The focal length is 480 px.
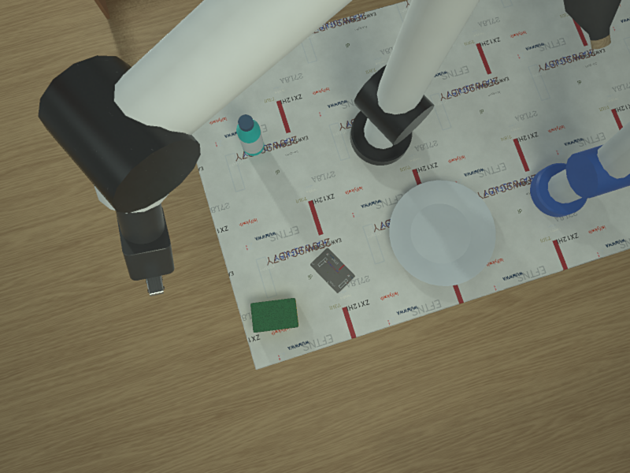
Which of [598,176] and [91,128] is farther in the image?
[598,176]

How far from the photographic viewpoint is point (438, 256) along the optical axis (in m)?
1.023

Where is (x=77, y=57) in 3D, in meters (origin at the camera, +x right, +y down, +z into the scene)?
(-0.944, -0.712, 1.897)

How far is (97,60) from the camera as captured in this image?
43.2 cm

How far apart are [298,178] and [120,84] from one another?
63.8 centimetres

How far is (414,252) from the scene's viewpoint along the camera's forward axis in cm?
102.0

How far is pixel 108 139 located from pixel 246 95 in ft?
2.300

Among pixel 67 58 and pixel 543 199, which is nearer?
pixel 543 199

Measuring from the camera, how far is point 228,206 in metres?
1.034

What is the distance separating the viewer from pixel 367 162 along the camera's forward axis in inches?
41.54

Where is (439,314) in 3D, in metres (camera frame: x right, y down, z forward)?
(0.464, 0.291, 1.771)

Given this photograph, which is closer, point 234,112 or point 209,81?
point 209,81

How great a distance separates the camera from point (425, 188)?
3.390 ft

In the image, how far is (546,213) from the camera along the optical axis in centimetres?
103.6

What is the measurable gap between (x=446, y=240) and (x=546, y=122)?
0.363 m

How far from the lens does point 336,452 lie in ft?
5.551

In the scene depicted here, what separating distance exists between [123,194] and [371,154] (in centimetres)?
67.2
